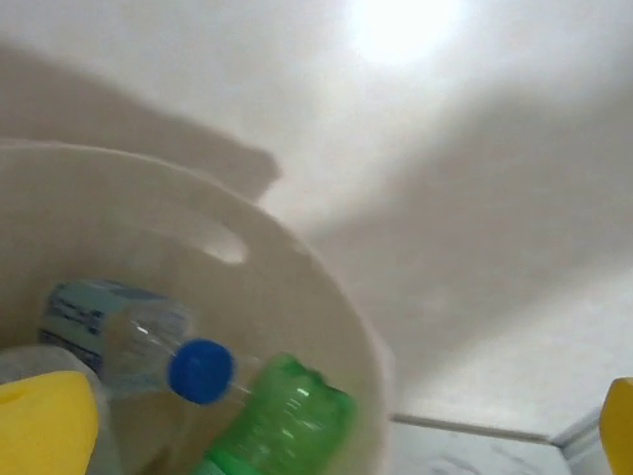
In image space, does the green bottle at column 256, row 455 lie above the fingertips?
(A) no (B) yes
A
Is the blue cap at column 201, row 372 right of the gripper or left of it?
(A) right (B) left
B
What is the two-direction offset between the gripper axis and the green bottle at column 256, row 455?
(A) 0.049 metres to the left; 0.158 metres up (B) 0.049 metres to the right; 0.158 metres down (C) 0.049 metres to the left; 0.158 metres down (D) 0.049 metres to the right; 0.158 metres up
C
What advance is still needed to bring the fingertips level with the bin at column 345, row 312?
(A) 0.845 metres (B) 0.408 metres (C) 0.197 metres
C
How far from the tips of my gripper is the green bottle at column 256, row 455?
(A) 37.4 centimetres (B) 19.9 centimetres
B
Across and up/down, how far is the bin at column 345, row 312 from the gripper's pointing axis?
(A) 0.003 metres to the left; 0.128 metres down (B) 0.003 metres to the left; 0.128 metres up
A
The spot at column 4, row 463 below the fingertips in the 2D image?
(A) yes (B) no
A
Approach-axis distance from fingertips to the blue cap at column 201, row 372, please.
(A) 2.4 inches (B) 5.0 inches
B
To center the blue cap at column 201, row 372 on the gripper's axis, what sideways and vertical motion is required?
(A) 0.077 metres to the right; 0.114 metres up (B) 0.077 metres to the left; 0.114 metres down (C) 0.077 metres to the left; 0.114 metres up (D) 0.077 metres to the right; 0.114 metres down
B
